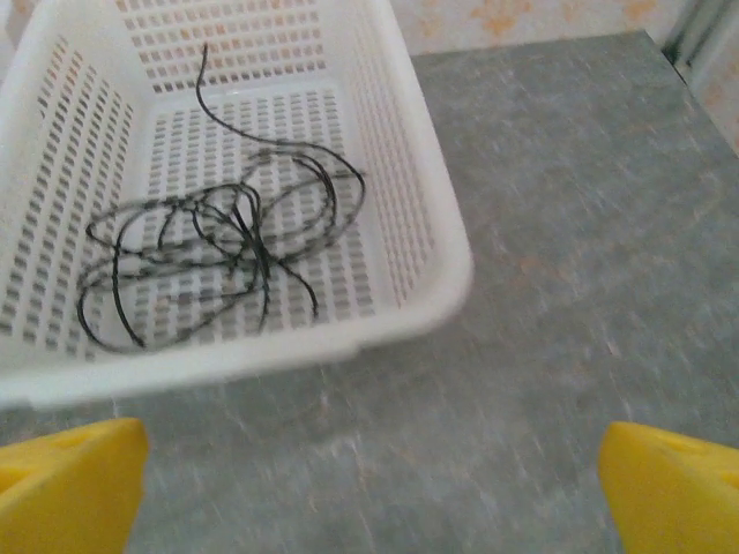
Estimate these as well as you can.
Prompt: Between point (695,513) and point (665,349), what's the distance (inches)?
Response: about 10.7 inches

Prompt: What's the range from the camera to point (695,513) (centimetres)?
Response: about 6.8 centimetres

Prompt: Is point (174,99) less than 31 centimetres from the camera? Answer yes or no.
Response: no

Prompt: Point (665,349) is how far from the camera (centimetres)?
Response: about 29.7 centimetres

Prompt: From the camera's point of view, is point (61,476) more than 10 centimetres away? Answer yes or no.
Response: no

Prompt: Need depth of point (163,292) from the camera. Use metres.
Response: about 0.326 metres

